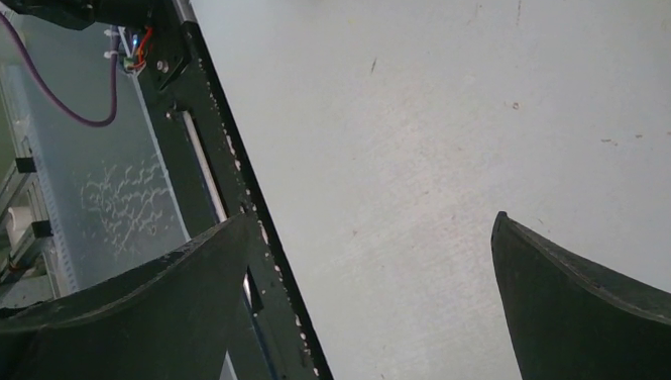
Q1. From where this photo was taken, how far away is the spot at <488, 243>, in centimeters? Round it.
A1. 29 centimeters

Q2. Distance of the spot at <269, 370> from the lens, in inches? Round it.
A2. 17 inches

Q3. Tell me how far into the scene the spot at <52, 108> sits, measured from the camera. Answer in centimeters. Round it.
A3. 74 centimeters

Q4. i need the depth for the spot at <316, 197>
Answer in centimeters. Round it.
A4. 39 centimeters

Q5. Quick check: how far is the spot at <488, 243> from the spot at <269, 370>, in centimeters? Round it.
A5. 27 centimeters

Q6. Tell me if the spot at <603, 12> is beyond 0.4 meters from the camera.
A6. no

